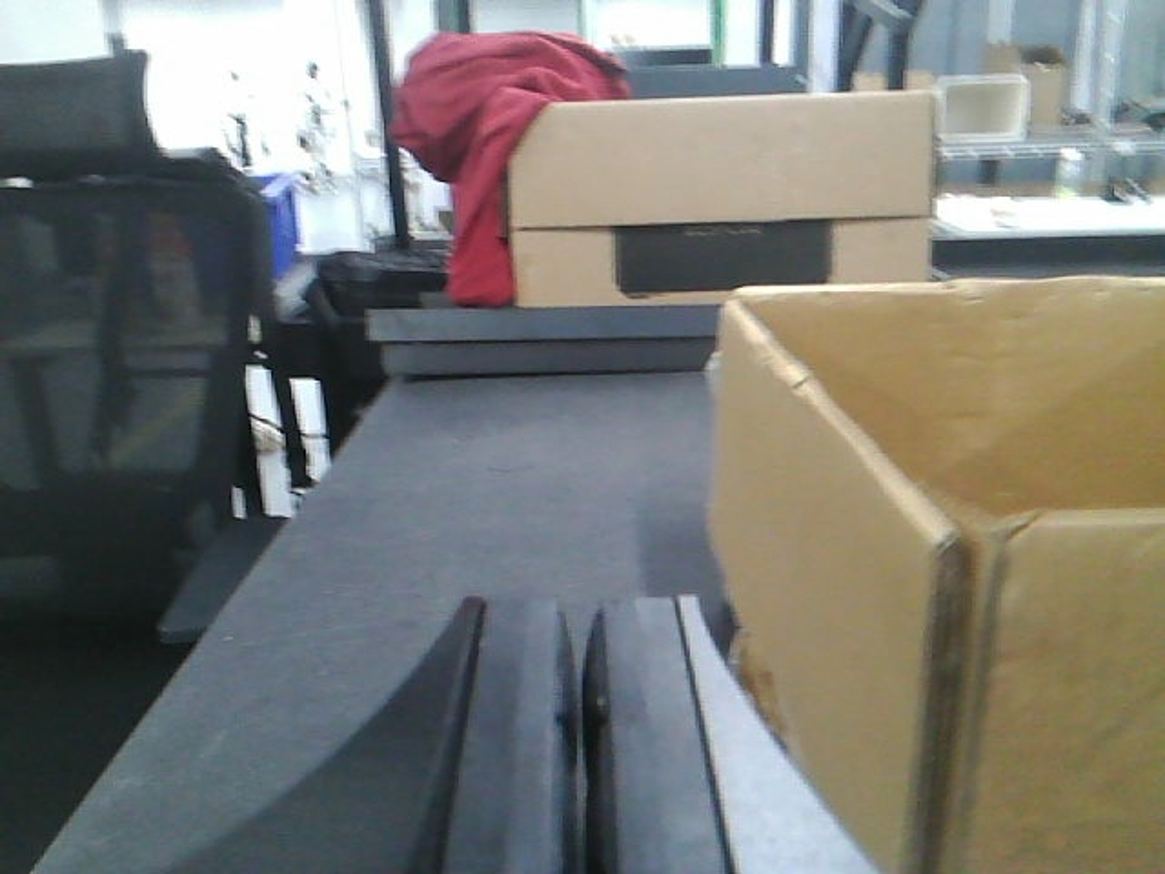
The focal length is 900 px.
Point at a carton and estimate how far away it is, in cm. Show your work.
Location: (645, 201)
Edge pixels: (508, 208), (930, 191)
Span in pixels = sqrt((930 - 508)^2 + (208 - 191)^2) = 422 px
Real span: about 44.6 cm
Distance from the camera = focal length * real span / span in pixels = 900 * 44.6 / 422 = 95.1 cm
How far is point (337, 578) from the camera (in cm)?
60.9
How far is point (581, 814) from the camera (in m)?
0.08
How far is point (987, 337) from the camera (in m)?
0.52
